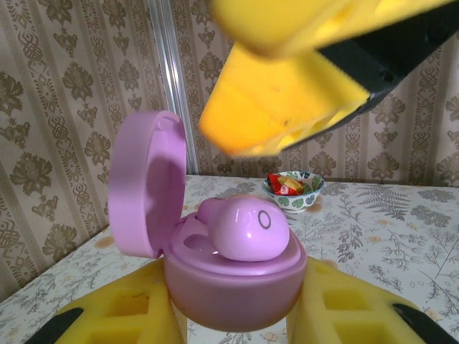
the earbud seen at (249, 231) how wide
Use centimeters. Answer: around 2 cm
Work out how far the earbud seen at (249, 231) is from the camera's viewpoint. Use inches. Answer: around 2 in
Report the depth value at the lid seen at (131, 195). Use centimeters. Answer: around 6 cm
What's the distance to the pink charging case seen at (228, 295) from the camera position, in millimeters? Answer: around 59 mm
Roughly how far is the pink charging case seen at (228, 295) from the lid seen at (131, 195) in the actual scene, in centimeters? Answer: around 3 cm
